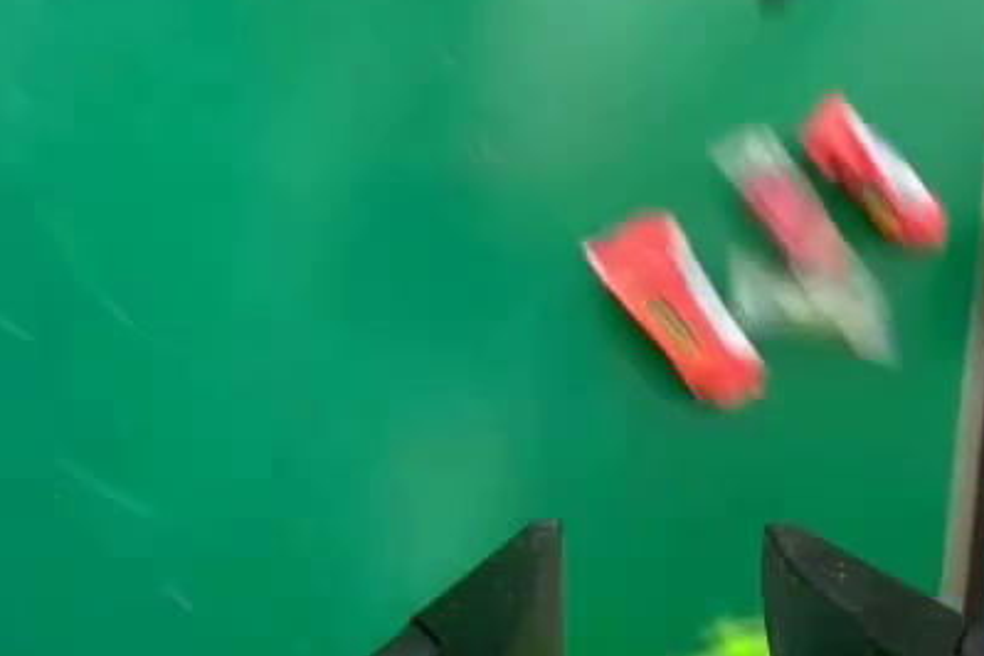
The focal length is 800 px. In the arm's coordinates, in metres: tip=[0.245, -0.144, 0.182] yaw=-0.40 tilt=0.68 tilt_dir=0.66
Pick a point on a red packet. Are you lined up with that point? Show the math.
Red packet: at (644, 262)
Going straight down, the gripper lands at: (431, 584)
Gap right in the image ≈ 0.073 m
Gap up in the image ≈ 0.123 m
Image right, in the arm's axes = (cos(yaw), sin(yaw)) = (cos(-0.40), sin(-0.40)) = (0.921, -0.389)
Image up, in the arm's axes = (-sin(yaw), cos(yaw)) = (0.389, 0.921)
Move = gap right × image right + gap up × image up = 0.073 × (0.921, -0.389) + 0.123 × (0.389, 0.921) = (0.115, 0.085) m
New position = tip + move = (0.245, -0.144) + (0.115, 0.085) = (0.360, -0.059) m
Distance to move = √(0.115² + 0.085²) = 0.143 m
Lined up (within 0.02 m)? 0.143 ≥ 0.02, so no
